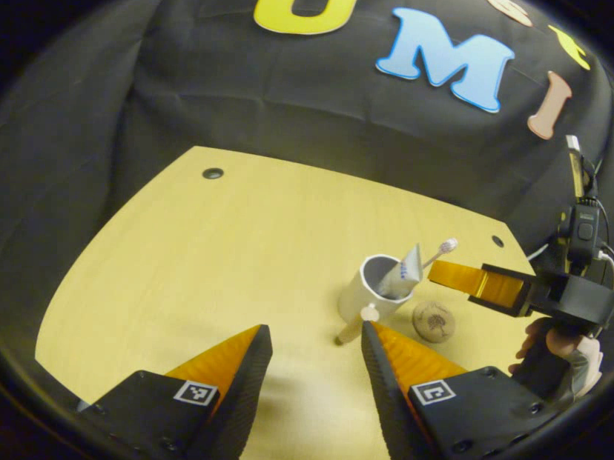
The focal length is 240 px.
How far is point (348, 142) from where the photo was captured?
0.637 metres

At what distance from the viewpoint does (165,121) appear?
0.647m

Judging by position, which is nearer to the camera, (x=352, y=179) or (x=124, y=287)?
(x=124, y=287)

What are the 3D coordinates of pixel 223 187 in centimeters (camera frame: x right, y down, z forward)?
(-20.4, -11.8, 54.4)

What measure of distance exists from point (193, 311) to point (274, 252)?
18.2 centimetres

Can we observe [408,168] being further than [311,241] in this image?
Yes

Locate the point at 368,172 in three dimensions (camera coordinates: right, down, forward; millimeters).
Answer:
(190, -203, 695)

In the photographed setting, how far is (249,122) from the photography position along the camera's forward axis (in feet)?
2.087

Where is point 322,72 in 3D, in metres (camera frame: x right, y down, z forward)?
(0.035, -0.473, 0.495)

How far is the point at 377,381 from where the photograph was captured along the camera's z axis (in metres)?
0.090

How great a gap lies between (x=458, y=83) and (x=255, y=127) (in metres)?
0.614

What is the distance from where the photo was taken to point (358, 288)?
0.951ft

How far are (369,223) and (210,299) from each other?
39.1 centimetres

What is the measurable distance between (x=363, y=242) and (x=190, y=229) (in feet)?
1.147

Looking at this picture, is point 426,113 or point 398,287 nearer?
point 398,287

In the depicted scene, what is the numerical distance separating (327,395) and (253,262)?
0.261 metres

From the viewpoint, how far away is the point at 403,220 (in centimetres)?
57.9

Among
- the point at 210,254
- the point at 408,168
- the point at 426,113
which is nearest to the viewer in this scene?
the point at 210,254

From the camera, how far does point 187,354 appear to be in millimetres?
239

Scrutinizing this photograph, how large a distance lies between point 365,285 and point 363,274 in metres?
0.044

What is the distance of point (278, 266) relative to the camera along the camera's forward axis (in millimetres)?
392

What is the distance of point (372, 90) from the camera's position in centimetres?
50.8

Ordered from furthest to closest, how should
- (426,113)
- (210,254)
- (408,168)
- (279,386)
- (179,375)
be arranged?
(408,168)
(426,113)
(210,254)
(279,386)
(179,375)
